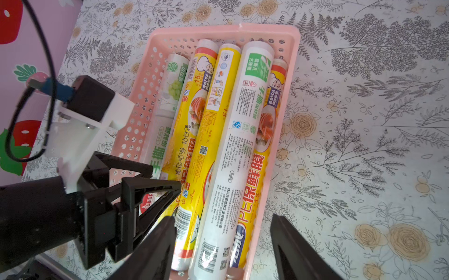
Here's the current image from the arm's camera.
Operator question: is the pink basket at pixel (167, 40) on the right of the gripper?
No
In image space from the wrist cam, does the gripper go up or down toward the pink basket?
Up.
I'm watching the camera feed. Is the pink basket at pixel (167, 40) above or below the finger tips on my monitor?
In the photo, the pink basket at pixel (167, 40) is above the finger tips.
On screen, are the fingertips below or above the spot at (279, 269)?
In the picture, the fingertips are above the spot at (279, 269).
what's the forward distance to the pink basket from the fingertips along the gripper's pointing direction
27.8 cm from the fingertips.
